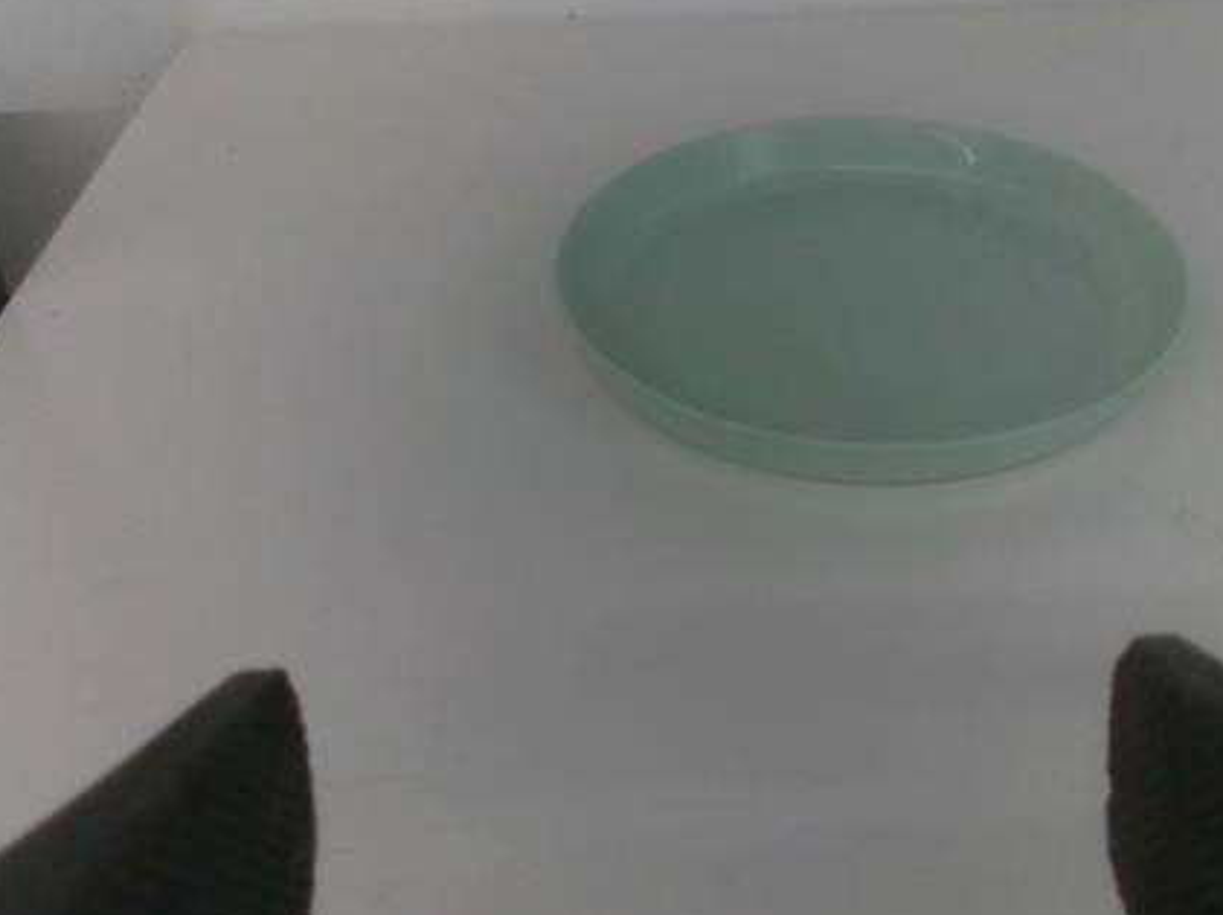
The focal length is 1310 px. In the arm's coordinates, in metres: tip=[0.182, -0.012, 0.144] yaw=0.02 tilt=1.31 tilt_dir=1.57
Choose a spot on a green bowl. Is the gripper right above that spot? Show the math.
Green bowl: at (872, 294)
Going straight down, the gripper lands: below the picture
Gap right in the picture ≈ 0.063 m
Gap up in the picture ≈ 0.277 m
Picture right, in the arm's axes = (cos(yaw), sin(yaw)) = (cos(0.02), sin(0.02)) = (1.000, 0.020)
Picture up, in the arm's axes = (-sin(yaw), cos(yaw)) = (-0.020, 1.000)
Move = gap right · picture right + gap up · picture up = 0.063 · (1.000, 0.020) + 0.277 · (-0.020, 1.000) = (0.057, 0.278) m
New position = tip + move = (0.182, -0.012) + (0.057, 0.278) = (0.239, 0.266) m
Length of the move = √(0.057² + 0.278²) = 0.284 m
Lined up (within 0.02 m)? 0.284 ≥ 0.02, so no
